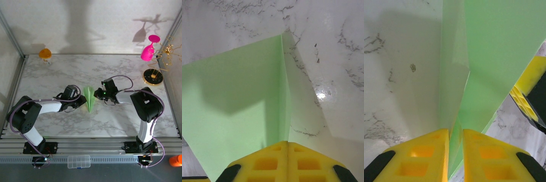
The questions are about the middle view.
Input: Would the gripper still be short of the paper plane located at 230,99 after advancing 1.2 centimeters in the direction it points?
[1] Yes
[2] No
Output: 1
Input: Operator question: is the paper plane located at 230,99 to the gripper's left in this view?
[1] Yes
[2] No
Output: 1
